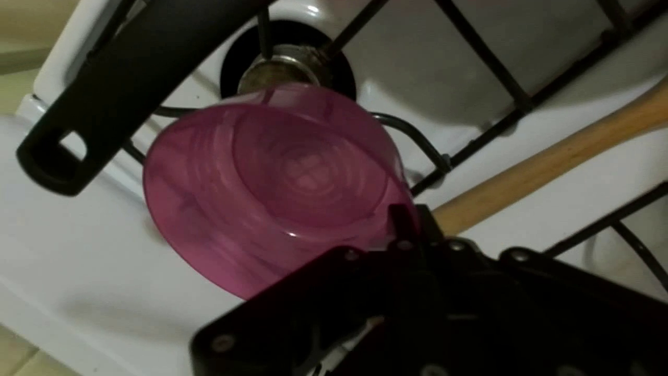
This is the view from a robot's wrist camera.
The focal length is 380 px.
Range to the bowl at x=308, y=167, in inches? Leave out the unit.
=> 7.7
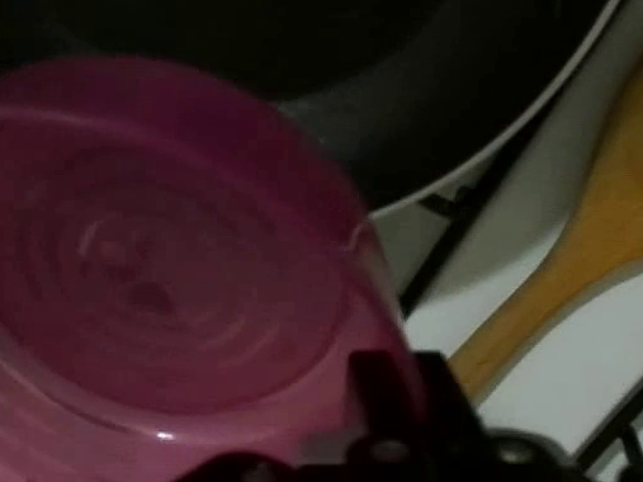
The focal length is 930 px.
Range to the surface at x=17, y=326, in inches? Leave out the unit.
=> 7.9
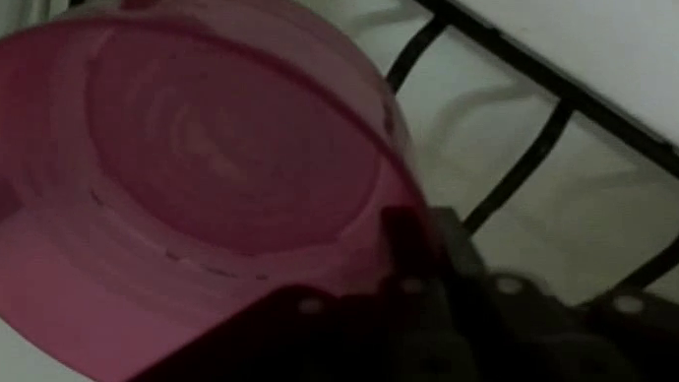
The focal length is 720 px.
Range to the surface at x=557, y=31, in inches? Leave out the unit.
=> 10.2
